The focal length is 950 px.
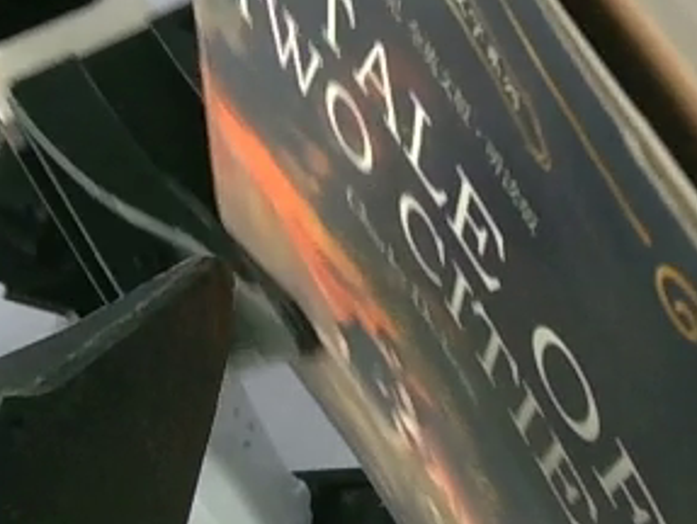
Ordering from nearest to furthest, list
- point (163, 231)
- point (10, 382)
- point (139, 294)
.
point (10, 382), point (139, 294), point (163, 231)

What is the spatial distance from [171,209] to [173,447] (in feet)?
0.435

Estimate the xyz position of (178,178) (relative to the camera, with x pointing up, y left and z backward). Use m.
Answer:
(0.023, 0.045, -0.266)

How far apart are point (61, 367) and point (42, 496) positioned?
13 mm

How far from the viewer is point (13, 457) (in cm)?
9.4

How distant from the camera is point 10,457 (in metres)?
0.093

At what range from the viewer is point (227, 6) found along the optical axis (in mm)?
160

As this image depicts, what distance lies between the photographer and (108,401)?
0.112m

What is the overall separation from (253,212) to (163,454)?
90mm

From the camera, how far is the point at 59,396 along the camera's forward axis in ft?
0.334

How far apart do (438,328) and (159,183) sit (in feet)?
0.481

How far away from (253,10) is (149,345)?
0.182ft

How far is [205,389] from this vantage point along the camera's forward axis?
145 millimetres

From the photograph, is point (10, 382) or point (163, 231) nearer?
point (10, 382)

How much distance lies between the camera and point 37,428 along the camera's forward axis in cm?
9.8

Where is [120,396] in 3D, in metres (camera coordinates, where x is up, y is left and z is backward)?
(-0.015, 0.025, -0.116)

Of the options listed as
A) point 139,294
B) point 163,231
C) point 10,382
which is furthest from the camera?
point 163,231

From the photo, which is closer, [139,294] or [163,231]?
[139,294]

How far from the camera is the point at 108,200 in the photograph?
0.872 feet

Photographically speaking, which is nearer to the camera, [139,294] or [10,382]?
[10,382]

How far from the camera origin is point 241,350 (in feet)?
0.846

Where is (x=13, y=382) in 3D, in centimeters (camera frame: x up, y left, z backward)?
(-1.2, 3.3, -10.3)

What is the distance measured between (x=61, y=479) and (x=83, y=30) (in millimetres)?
221
